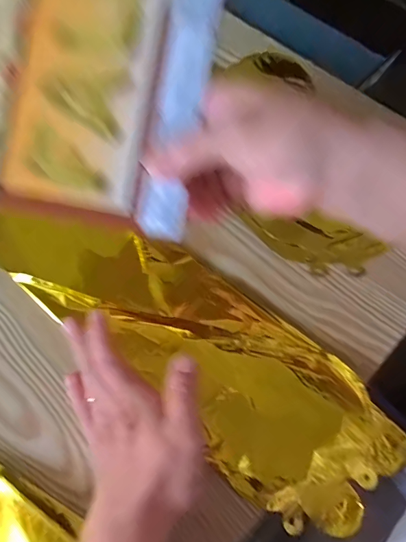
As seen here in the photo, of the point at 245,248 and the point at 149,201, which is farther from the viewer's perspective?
the point at 245,248

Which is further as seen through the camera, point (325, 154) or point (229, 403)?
point (229, 403)

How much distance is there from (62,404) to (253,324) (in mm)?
175

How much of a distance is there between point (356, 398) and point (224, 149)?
8.65 inches

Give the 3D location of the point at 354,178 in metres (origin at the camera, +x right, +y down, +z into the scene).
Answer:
(0.081, -0.048, 0.240)

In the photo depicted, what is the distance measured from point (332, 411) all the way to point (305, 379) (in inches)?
1.25

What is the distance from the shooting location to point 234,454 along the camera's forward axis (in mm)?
305

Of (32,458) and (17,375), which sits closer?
(32,458)

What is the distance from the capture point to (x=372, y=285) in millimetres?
395

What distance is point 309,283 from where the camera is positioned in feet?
1.275

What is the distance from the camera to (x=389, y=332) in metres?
0.371

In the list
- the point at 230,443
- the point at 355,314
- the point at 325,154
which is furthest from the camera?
the point at 355,314

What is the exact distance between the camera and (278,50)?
0.541 meters

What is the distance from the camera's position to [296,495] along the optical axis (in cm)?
29.7

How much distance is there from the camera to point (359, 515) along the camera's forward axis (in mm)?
298

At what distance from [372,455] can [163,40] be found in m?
0.322

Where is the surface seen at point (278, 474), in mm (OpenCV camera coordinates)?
(58, 158, 303)

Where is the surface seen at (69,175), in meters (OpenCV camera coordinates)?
(-0.079, -0.054, 0.236)

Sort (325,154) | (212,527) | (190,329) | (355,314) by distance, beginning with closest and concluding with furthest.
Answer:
(325,154), (212,527), (190,329), (355,314)

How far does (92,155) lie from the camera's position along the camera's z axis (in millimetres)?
240

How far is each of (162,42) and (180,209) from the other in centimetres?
10.0

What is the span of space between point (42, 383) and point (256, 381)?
0.177 m

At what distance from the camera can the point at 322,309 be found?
37.8 centimetres
